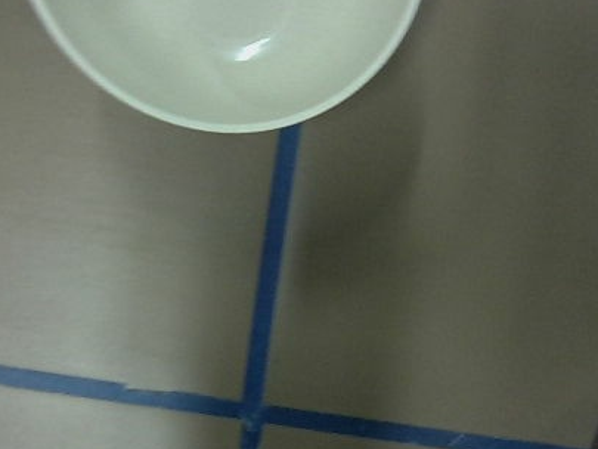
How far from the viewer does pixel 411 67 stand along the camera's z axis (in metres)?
0.332

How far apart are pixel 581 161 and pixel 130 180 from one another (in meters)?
0.221

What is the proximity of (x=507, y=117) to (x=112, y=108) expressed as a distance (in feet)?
0.623

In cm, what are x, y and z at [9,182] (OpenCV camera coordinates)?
(-13.7, -2.0, 32.4)

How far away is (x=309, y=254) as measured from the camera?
33.6 cm

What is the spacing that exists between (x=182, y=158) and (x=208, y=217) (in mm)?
31

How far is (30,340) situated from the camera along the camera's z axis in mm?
330

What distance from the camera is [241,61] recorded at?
315mm

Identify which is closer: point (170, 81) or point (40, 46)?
point (170, 81)

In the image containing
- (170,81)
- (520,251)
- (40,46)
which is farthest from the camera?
(520,251)

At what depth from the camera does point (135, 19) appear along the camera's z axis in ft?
0.986

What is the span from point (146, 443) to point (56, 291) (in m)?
0.087

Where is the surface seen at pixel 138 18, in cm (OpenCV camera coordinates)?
(-7.0, -9.0, 30.2)

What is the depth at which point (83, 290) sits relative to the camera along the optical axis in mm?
330

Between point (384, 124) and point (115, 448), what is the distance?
0.207 m

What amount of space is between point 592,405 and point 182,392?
0.688ft

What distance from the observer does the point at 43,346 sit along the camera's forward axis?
13.02 inches

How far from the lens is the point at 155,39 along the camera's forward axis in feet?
0.997

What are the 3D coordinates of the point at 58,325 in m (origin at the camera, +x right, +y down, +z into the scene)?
(-0.117, 0.049, 0.330)

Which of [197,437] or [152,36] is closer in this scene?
[152,36]

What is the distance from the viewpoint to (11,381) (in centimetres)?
33.1

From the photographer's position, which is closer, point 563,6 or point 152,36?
point 152,36

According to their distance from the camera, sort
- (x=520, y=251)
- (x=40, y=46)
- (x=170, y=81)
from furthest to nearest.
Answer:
(x=520, y=251), (x=40, y=46), (x=170, y=81)
